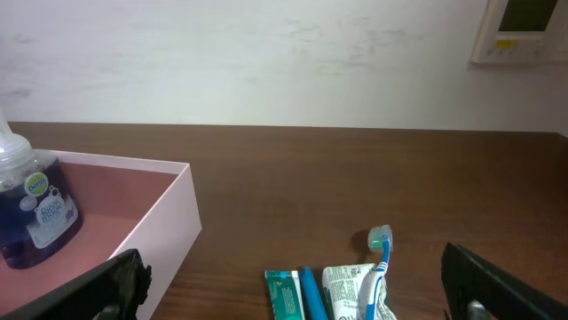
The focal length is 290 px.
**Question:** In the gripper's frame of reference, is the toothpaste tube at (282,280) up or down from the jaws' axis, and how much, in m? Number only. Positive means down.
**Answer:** 0.149

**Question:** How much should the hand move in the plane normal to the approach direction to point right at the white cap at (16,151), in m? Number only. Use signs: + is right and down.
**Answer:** (-0.249, 0.033)

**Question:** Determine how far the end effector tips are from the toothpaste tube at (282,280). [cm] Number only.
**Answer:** 19.9

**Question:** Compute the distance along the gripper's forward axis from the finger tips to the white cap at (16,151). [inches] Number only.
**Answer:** 6.8

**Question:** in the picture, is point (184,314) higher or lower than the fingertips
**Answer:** lower

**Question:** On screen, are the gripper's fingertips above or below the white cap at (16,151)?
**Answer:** below

